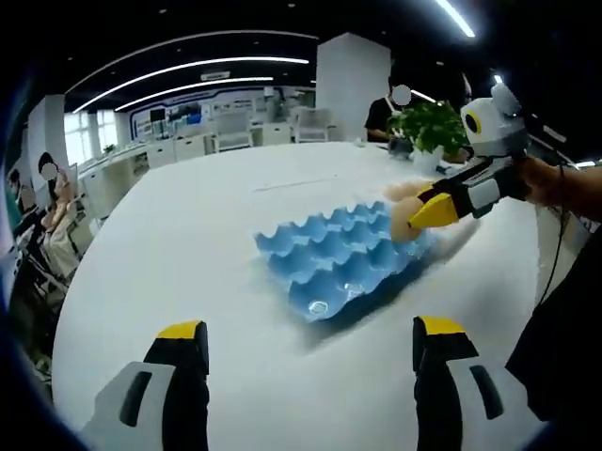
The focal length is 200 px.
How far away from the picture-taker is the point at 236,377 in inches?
5.13

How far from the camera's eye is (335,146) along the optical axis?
3.375ft

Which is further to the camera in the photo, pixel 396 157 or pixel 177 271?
pixel 396 157

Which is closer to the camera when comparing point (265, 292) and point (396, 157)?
point (265, 292)

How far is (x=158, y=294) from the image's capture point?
19.4 centimetres

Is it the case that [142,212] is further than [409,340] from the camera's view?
Yes

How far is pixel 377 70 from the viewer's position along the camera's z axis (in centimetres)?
256.3

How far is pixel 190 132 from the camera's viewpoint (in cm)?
204.7

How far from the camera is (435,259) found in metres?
0.26

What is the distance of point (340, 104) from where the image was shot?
3.00m

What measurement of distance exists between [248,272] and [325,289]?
0.340 ft

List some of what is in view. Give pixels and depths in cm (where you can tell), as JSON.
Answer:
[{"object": "white table", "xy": [188, 244], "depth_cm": 28.2}, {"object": "egg tray", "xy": [334, 258]}]

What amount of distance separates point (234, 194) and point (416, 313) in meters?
0.42

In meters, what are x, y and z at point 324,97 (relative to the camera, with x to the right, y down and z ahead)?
(0.321, -2.508, 3.183)

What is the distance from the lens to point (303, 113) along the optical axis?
2.48 m

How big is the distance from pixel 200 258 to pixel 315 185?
1.088 feet

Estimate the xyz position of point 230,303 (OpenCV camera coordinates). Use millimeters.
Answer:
(-85, 82, 200)

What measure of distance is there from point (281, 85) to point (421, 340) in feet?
22.30
